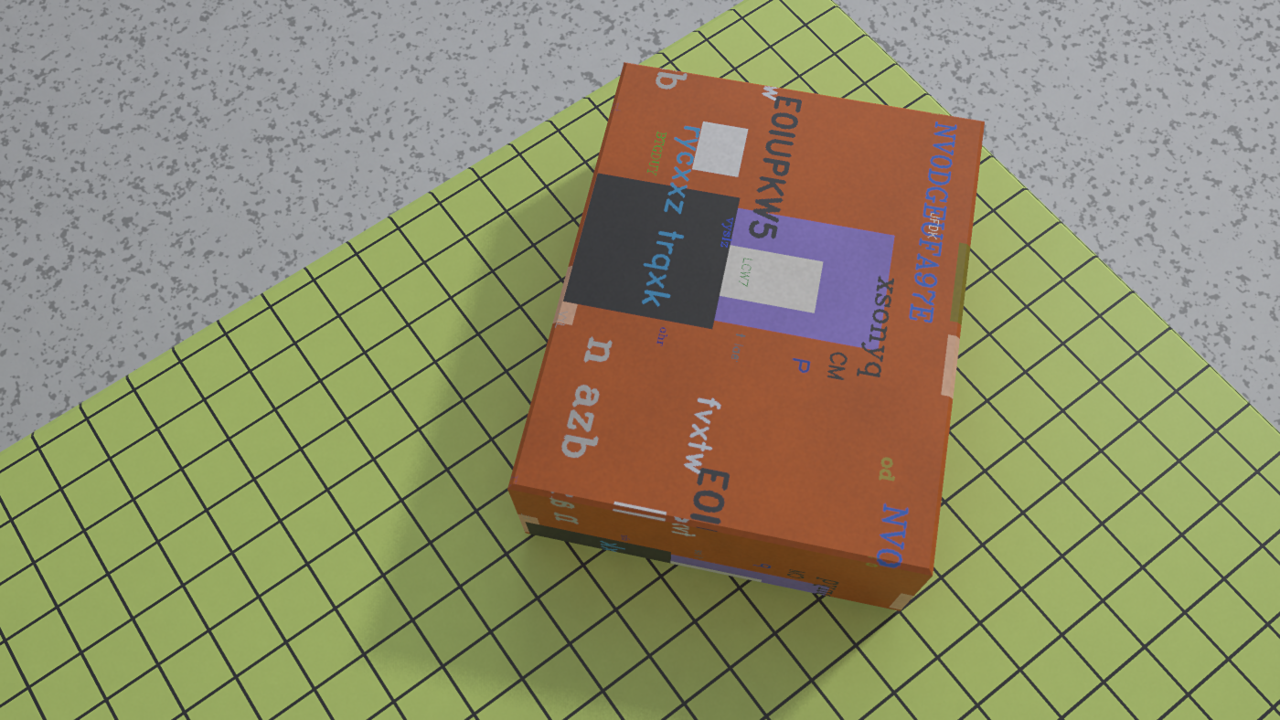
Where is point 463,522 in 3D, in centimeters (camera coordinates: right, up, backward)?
(-3.2, -2.9, -20.6)

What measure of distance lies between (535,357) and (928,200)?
0.254 feet

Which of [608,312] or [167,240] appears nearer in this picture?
[608,312]

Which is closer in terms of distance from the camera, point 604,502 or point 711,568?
point 604,502

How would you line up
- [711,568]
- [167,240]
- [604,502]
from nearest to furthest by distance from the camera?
[604,502], [711,568], [167,240]

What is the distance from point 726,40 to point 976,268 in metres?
0.073

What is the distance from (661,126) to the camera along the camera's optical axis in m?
0.206

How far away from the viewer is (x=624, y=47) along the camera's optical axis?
1098 mm

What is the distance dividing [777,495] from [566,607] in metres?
0.046

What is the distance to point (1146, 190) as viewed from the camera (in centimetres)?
102.4

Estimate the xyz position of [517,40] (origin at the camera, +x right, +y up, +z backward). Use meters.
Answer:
(-0.118, 0.307, -1.104)

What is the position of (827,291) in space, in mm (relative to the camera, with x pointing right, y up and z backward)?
(31, 11, -192)

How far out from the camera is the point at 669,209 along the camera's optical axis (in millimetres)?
199

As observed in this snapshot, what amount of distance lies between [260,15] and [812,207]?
105.2 cm

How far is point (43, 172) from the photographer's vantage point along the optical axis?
3.451 feet

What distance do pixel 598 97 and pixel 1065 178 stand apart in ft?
2.907

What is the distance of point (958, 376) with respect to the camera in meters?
0.216

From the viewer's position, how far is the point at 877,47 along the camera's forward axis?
247 mm

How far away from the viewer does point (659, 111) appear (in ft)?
0.681

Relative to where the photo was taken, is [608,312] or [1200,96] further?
[1200,96]

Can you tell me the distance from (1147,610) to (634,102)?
12.6 centimetres

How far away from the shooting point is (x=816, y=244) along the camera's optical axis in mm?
196

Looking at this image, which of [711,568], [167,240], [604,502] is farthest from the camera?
[167,240]
